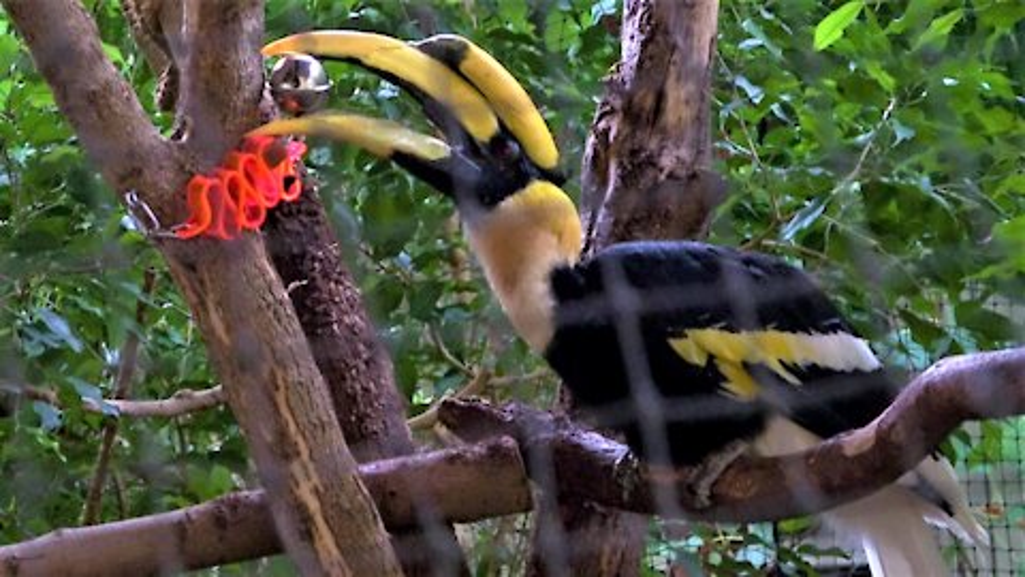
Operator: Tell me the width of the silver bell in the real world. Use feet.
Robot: It's about 0.2 ft across.
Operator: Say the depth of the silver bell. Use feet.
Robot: The camera is 7.5 ft from the silver bell.
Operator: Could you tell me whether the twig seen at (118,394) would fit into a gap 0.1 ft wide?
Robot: Yes
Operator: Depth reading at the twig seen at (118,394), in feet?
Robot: About 8.8 ft from the camera.
